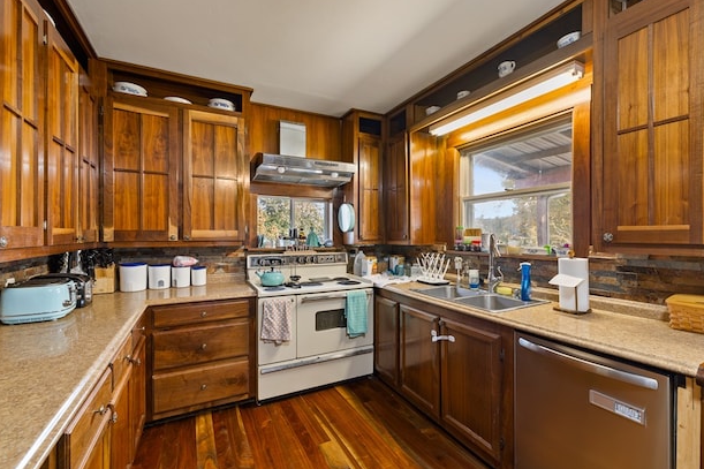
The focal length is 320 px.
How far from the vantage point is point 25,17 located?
1293mm

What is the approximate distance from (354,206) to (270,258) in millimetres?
991

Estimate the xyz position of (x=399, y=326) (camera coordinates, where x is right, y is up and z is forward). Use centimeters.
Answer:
(39, -76, 264)

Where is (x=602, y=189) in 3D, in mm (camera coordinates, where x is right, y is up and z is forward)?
(1291, 233, 1636)

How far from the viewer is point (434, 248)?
10.6 ft

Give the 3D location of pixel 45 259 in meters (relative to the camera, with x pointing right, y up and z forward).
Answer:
(-2.04, -0.17, 2.15)

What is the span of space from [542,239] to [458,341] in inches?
41.3

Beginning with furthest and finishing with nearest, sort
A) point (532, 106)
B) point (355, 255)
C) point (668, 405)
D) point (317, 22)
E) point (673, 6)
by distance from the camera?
1. point (355, 255)
2. point (532, 106)
3. point (317, 22)
4. point (673, 6)
5. point (668, 405)

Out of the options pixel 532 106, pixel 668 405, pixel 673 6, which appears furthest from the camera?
pixel 532 106

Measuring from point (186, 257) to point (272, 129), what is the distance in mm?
1493

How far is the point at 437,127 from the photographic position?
2793 millimetres

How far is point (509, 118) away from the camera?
2.50 meters

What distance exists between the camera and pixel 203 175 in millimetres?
2698

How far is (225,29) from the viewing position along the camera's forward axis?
2028 mm

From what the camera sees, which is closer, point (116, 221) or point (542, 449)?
point (542, 449)

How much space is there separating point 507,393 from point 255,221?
252 centimetres

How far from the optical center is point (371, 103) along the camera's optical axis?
126 inches

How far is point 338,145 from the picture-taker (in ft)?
11.7

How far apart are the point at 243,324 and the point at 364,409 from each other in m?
1.15

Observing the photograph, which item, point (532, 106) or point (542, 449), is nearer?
point (542, 449)

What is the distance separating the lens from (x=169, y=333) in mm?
2276

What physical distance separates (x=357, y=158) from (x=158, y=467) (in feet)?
9.40
